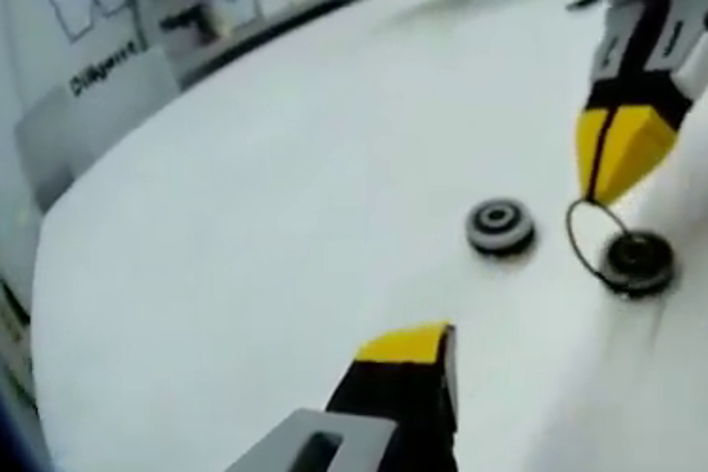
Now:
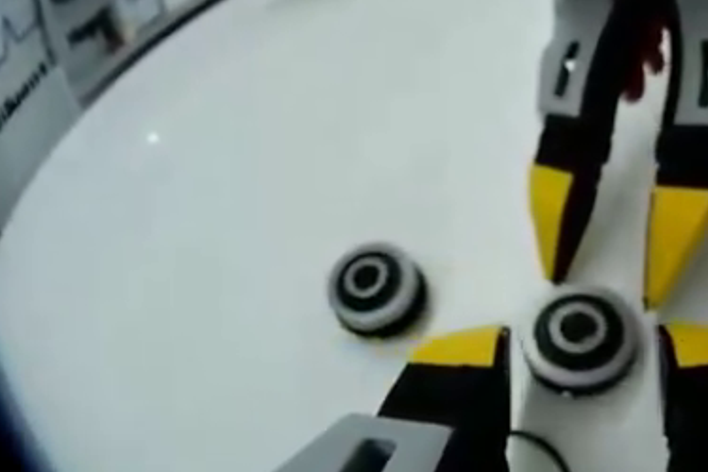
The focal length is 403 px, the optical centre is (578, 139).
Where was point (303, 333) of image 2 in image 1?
[434, 255]
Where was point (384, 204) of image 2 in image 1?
[505, 179]
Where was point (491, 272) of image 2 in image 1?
[582, 224]
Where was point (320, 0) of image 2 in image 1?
[432, 27]
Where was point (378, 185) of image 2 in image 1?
[500, 167]
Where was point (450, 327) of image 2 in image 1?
[550, 254]
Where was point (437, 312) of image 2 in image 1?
[541, 245]
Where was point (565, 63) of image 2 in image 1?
moved
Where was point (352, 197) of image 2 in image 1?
[479, 173]
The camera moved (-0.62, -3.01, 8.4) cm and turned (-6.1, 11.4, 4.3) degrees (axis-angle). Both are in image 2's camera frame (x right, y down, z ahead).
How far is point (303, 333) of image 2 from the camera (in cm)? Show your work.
Same point in image 1: (434, 255)
Lens distortion: too large to triangulate
Depth ~ 13.4 cm
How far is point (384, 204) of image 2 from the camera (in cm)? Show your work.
Same point in image 1: (505, 179)
Lens distortion: too large to triangulate
Depth ~ 19.8 cm
